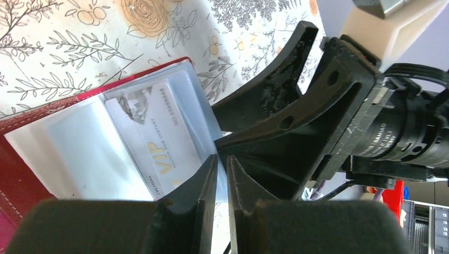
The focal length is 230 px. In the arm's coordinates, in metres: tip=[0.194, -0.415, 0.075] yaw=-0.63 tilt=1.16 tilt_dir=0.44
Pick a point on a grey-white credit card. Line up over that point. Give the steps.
Grey-white credit card: at (144, 111)
Going straight down, the gripper lands at: (167, 154)
Error right in the image ≈ -0.034 m
Error up in the image ≈ 0.031 m
Image right, in the arm's axes = (cos(yaw), sin(yaw)) = (cos(-0.63), sin(-0.63)) = (0.808, -0.589)
Image up, in the arm's axes = (-sin(yaw), cos(yaw)) = (0.589, 0.808)
Move = error right × image right + error up × image up = -0.034 × (0.808, -0.589) + 0.031 × (0.589, 0.808) = (-0.009, 0.045) m
Target = tip + move = (0.194, -0.415) + (-0.009, 0.045) = (0.185, -0.370) m
Length of the move = √((-0.009)² + 0.045²) = 0.046 m
Lined up to begin with (within 0.02 m)? 0.046 ≥ 0.02, so no
